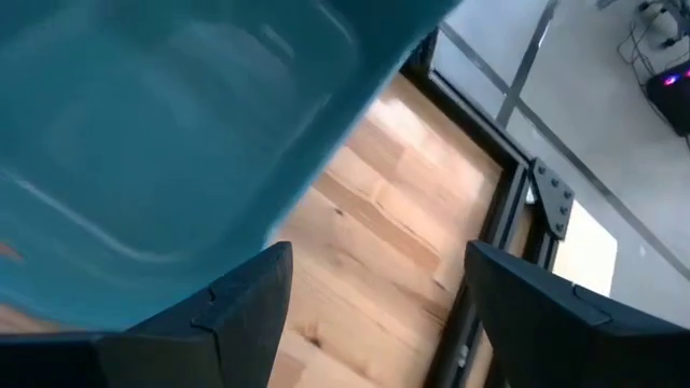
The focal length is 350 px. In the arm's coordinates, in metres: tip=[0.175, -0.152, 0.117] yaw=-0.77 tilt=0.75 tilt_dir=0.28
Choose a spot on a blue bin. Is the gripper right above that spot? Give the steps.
Blue bin: pixel (183, 104)
Spot straight below the gripper: (280, 272)
Error right in the image ≈ -0.071 m
Error up in the image ≈ 0.103 m
Image right, in the arm's axes = (cos(yaw), sin(yaw)) = (cos(-0.77), sin(-0.77)) = (0.718, -0.696)
Image up, in the arm's axes = (-sin(yaw), cos(yaw)) = (0.696, 0.718)
Move = error right × image right + error up × image up = -0.071 × (0.718, -0.696) + 0.103 × (0.696, 0.718) = (0.021, 0.123) m
Goal = tip + move = (0.175, -0.152) + (0.021, 0.123) = (0.196, -0.029) m
Distance to move = √(0.021² + 0.123²) = 0.125 m
Lined up (within 0.02 m)? 0.125 ≥ 0.02, so no
